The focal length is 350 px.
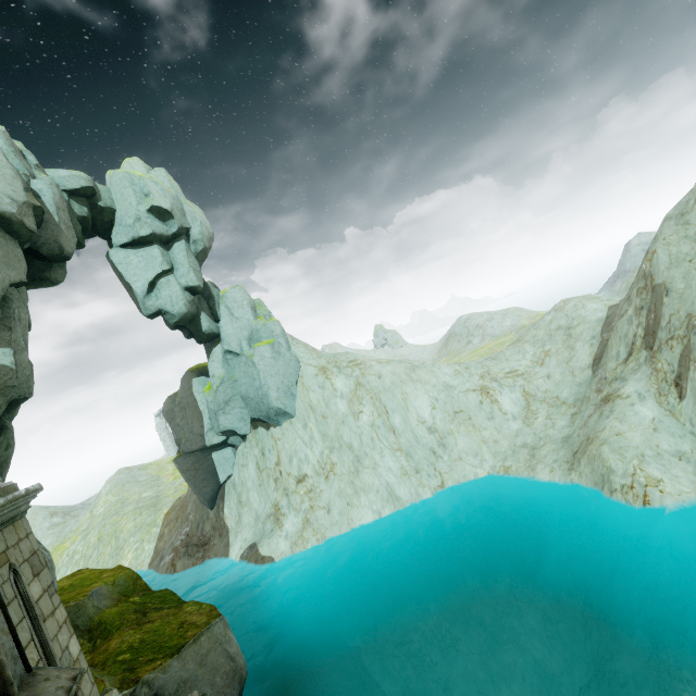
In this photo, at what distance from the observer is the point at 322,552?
870 inches

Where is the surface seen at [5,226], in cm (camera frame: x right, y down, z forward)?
(-1360, -482, 1384)

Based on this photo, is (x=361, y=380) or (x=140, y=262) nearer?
(x=140, y=262)

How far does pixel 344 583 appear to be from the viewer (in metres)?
20.9

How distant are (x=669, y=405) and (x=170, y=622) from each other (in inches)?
848

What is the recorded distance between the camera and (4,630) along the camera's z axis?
14.4ft

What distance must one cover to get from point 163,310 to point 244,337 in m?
6.18

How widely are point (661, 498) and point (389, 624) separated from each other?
48.4 ft

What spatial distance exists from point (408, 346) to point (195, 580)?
202ft

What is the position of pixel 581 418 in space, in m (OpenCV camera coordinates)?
(12.86, 3.87, 19.19)

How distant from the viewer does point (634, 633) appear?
1370 cm

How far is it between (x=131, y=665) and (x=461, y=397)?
71.7 ft

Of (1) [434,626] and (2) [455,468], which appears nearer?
(1) [434,626]

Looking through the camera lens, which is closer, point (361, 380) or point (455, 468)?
point (455, 468)

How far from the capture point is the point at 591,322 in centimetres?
2345

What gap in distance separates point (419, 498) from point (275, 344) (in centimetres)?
1531

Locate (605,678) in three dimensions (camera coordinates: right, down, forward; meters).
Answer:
(10.52, 13.50, 14.23)

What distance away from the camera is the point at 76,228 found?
20.4 metres

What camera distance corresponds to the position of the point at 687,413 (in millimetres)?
15008

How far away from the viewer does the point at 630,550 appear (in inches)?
573

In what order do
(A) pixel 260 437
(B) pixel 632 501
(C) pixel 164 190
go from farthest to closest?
(A) pixel 260 437, (C) pixel 164 190, (B) pixel 632 501

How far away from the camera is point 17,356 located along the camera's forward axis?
12.9 meters

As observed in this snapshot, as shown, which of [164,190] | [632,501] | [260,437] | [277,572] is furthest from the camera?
[260,437]
